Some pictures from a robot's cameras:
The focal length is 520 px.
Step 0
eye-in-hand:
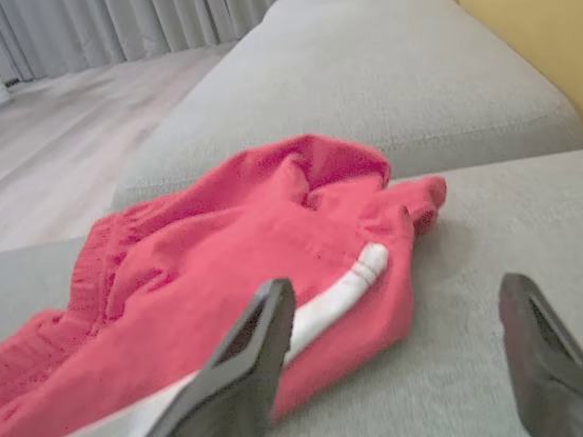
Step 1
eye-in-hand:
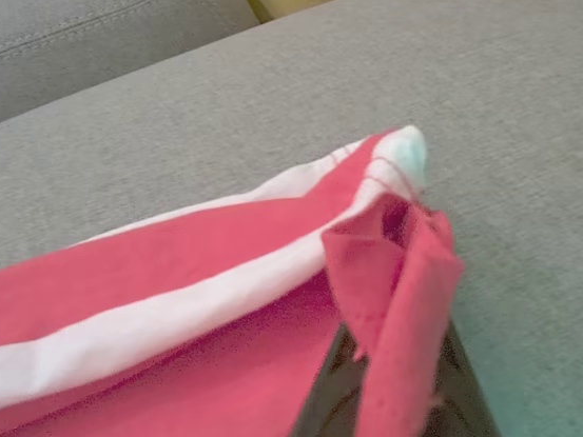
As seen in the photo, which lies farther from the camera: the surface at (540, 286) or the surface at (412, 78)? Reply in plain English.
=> That's the surface at (412, 78).
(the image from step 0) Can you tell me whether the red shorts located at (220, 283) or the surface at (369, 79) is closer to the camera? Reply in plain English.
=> Pretty sure it's the red shorts located at (220, 283).
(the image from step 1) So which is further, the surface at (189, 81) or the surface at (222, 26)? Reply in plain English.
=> My answer is the surface at (222, 26).
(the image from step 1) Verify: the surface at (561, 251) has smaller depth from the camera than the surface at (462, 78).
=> Yes.
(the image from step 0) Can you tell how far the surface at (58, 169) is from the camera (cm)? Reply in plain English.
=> About 191.0cm.
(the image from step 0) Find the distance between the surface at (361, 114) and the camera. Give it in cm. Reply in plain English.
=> About 58.7cm from the camera.
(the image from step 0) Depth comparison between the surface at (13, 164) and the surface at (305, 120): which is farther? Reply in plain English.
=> The surface at (13, 164) sits farther back.
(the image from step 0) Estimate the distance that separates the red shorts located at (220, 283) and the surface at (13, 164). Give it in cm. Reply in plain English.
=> 210.0cm or so.
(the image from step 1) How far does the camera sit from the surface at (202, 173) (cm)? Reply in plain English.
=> I'd estimate 20.6cm.
